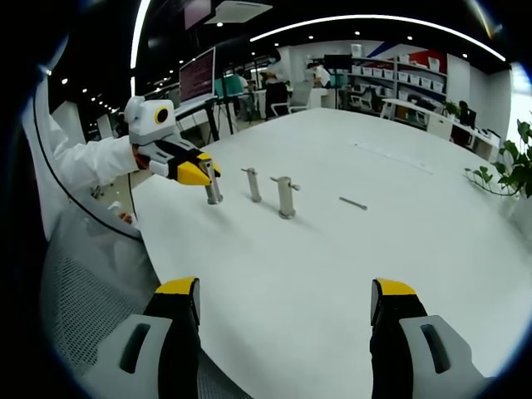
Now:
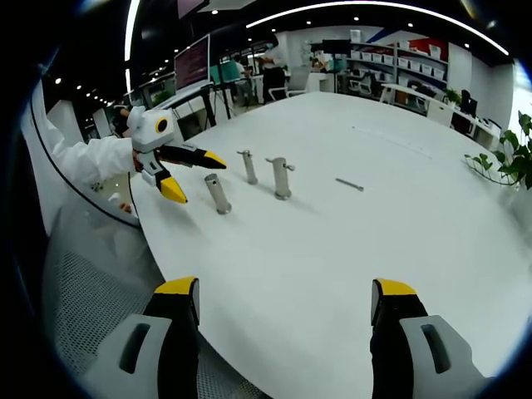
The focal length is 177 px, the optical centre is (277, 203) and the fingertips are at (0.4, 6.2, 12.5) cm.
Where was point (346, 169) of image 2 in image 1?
[348, 188]
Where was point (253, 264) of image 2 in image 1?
[256, 281]
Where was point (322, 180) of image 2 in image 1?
[326, 199]
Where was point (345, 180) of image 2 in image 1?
[349, 199]
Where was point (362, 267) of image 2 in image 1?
[363, 282]
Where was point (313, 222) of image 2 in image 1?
[317, 241]
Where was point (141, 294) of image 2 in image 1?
[139, 304]
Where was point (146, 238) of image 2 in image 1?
[146, 250]
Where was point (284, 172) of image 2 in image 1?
[289, 191]
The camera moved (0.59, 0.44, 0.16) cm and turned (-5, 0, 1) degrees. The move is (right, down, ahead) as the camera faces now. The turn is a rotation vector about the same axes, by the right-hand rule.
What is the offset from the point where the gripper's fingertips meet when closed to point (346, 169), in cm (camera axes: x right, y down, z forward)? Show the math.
In image 1: (348, 188)
Lens distortion: small
With the camera's turn undone = (348, 188) rotated by (5, 0, -1) degrees = (348, 171)
Disparity in x = 348 - 346 = 2 px, too small to triangulate
Depth: about 31.9 cm
Right of the camera: about 13.1 cm
Down from the camera: about -6.5 cm
From the fingertips = (right, down, depth) - fingertips = (13.1, -6.5, 31.9) - (0.4, 6.2, 12.5) = (12.7, -12.7, 19.4) cm
Is that point where the fingertips would close? no
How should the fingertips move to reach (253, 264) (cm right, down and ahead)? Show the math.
In image 1: (256, 281)
Lens distortion: small
With the camera's turn undone = (256, 281) rotated by (5, 0, -1) degrees = (258, 264)
Disparity in x = 258 - 253 = 5 px, too small to triangulate
Depth: about 20.2 cm
Right of the camera: about -3.0 cm
Down from the camera: about 7.3 cm
From the fingertips = (right, down, depth) - fingertips = (-3.0, 7.3, 20.2) - (0.4, 6.2, 12.5) = (-3.4, 1.1, 7.7) cm
Is that point where the fingertips would close? no
